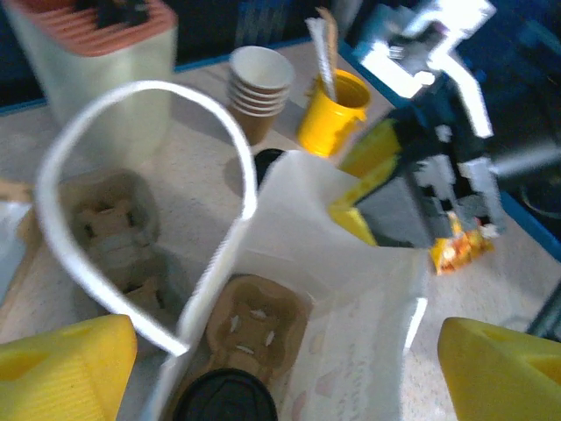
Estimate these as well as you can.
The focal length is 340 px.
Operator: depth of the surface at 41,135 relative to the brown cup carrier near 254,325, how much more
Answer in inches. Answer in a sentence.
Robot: The surface at 41,135 is more remote from the camera than the brown cup carrier near 254,325 by 2.7 inches.
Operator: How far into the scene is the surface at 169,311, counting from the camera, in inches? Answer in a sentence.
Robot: The surface at 169,311 has a depth from the camera of 14.3 inches.
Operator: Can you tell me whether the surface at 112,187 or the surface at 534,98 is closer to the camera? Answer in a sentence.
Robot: Looking at the surface at 112,187 and the surface at 534,98, the camera sits closer to the surface at 534,98.
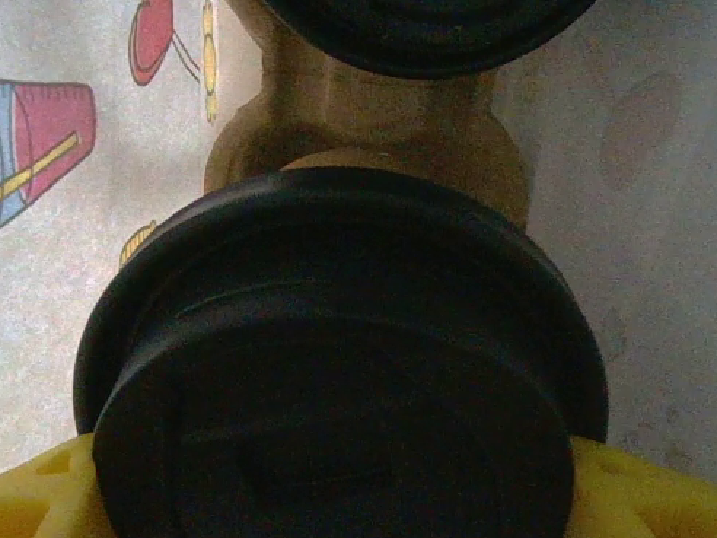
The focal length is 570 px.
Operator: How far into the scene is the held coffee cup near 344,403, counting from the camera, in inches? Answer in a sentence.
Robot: The held coffee cup near 344,403 has a depth from the camera of 2.8 inches.
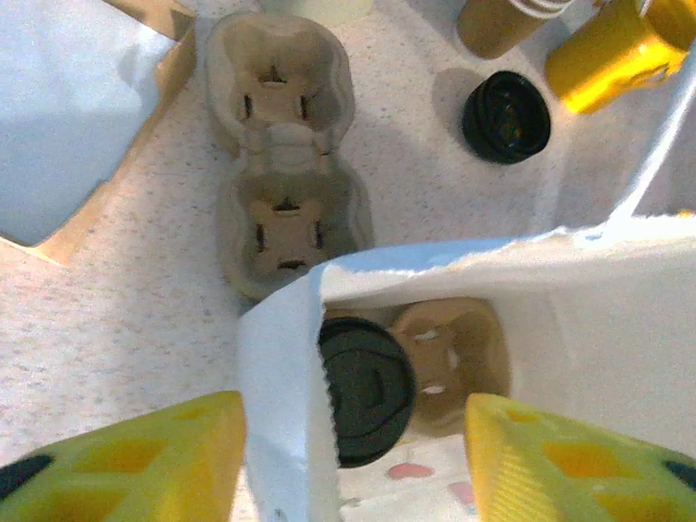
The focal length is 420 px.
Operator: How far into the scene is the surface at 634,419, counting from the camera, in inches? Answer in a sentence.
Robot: The surface at 634,419 has a depth from the camera of 9.5 inches.
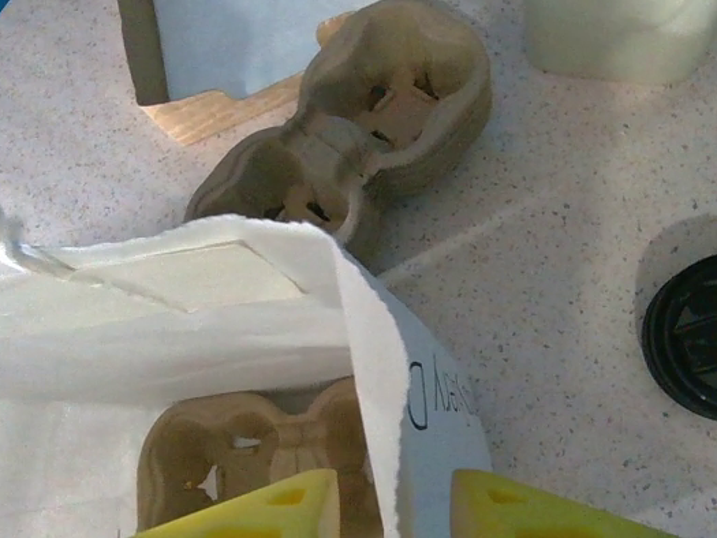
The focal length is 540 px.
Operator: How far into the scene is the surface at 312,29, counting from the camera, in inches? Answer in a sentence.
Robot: The surface at 312,29 has a depth from the camera of 17.6 inches.
